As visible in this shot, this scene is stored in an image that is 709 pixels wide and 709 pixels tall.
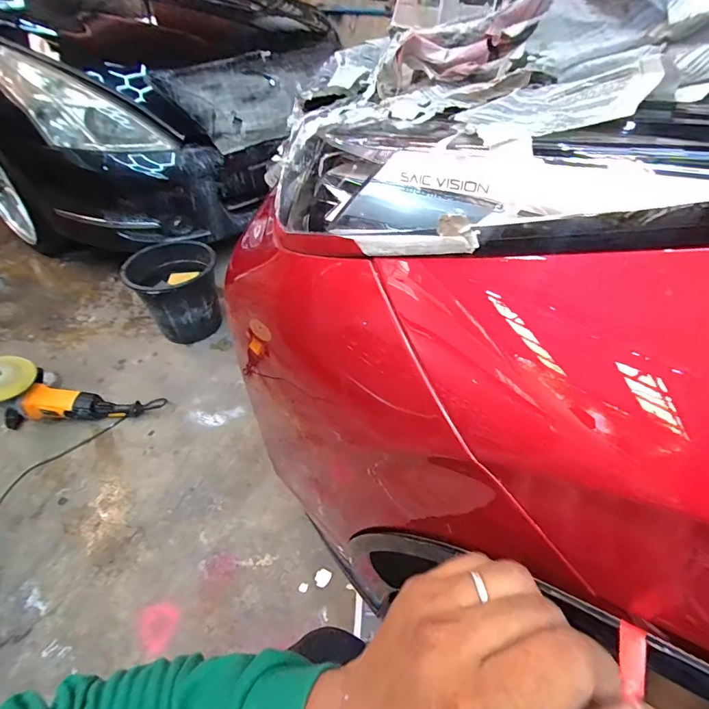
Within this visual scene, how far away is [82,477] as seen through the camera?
3.845 feet

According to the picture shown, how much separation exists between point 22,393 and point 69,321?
1.755 ft

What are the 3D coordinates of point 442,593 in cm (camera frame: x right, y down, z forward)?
(4.3, 11.7, 20.4)

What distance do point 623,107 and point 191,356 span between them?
1.512 meters

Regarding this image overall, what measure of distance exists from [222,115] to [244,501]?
1.422 m

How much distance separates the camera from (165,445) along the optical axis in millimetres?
1243

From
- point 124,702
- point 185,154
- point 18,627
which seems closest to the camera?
point 124,702

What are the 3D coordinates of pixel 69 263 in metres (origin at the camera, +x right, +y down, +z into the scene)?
(-1.313, -0.421, 1.914)

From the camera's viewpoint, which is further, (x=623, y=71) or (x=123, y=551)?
(x=123, y=551)

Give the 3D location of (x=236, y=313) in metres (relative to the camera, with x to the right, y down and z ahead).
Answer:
(-0.179, -0.063, 0.631)

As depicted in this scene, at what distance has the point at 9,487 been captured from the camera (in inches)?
44.91

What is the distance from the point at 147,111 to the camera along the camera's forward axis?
161.9cm

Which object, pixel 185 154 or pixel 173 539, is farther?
pixel 185 154

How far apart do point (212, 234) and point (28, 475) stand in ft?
3.604

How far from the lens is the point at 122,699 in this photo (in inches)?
10.80

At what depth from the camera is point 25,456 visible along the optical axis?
120.6 cm

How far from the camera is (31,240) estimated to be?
1.852 metres

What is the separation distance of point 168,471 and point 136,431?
0.656ft

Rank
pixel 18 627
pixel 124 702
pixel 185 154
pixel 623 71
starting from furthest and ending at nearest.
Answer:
pixel 185 154 → pixel 18 627 → pixel 124 702 → pixel 623 71

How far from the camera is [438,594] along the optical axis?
20.4 centimetres

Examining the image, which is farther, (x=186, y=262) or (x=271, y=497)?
(x=186, y=262)

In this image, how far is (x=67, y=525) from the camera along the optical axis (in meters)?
1.070

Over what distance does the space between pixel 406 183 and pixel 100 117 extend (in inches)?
70.82
